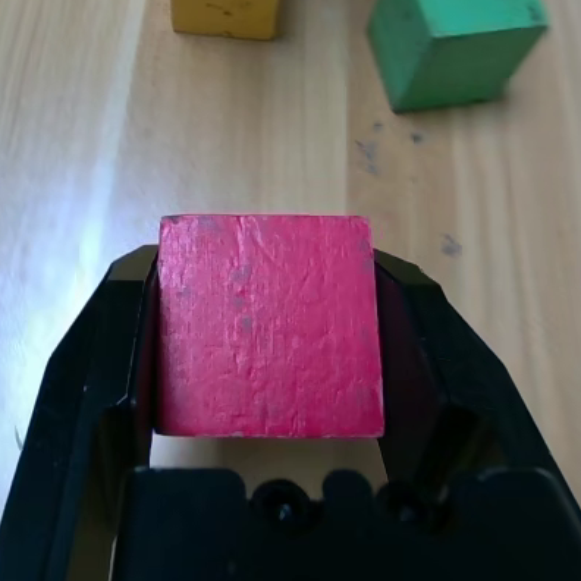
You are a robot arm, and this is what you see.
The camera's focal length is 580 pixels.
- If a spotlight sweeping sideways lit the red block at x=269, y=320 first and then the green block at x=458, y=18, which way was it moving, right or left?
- Right.
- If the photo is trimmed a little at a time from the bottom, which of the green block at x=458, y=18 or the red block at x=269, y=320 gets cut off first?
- The red block.
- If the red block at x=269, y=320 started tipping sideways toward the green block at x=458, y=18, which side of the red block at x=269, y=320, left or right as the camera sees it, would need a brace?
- Right.
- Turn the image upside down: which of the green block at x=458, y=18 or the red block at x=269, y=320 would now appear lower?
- The green block.
